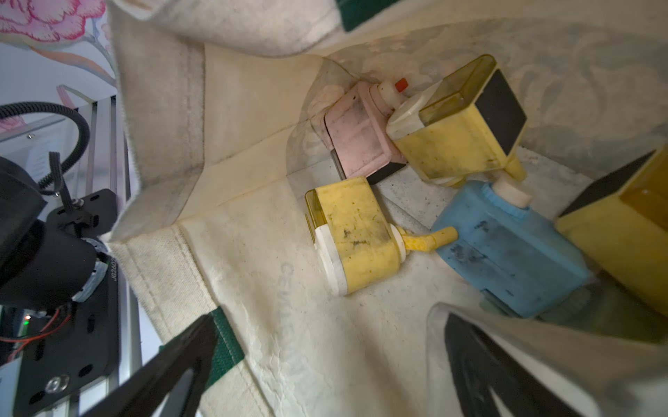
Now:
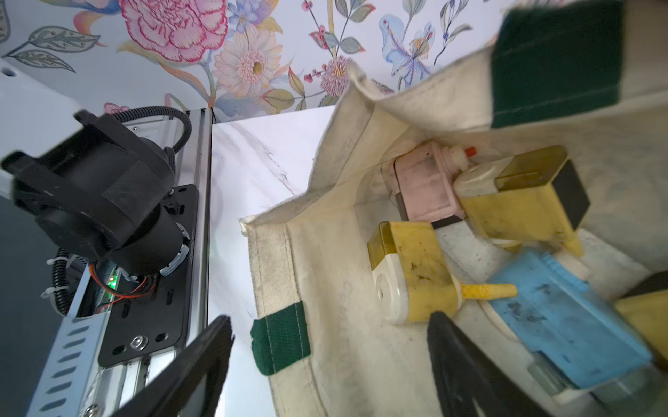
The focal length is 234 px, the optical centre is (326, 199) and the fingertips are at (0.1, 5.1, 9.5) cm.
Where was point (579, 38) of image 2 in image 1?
out of view
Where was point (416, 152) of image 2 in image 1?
[345, 97]
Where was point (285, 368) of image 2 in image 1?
[215, 384]
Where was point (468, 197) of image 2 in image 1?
[399, 139]
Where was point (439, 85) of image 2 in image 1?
out of view
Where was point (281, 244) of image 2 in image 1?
[175, 251]
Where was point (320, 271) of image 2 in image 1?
[246, 263]
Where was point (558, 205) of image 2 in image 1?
[484, 129]
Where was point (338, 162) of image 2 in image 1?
[185, 133]
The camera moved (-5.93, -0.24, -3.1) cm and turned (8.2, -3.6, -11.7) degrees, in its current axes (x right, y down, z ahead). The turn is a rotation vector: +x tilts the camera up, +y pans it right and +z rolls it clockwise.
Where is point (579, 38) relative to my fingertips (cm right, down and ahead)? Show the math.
Same point in image 1: out of view, so can't triangulate
Depth by eye ≈ 8.2 cm
Right of the camera ≈ 9.0 cm
Down from the camera ≈ -5.3 cm
Offset = (right, down, depth) - fingertips = (9.0, -5.3, 8.2) - (0.1, 5.1, 9.5) = (8.9, -10.4, -1.3) cm
Between the fingers? no
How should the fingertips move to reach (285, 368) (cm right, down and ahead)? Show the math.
Same point in image 1: (215, 384)
Lens distortion: small
Corrected for the turn = (215, 384) rotated by (-8.2, 3.6, 11.7) degrees = (178, 408)
Disparity in x = 178 - 285 = -107 px
Pixels from centre = 178 - 326 = -148 px
Depth = (focal length * move right - pixels from centre * move ahead) / disparity = (234 * (-5.93) - (-148) * (-3.1)) / (-107) = (-1387.62 - 458.8) / (-107) = -1846.42 / (-107) = 17.3 cm
Right of the camera ≈ -3.0 cm
Down from the camera ≈ 11.7 cm
Offset = (right, down, depth) - fingertips = (-3.0, 11.7, 17.3) - (0.1, 5.1, 9.5) = (-3.1, 6.6, 7.8) cm
Between the fingers? no
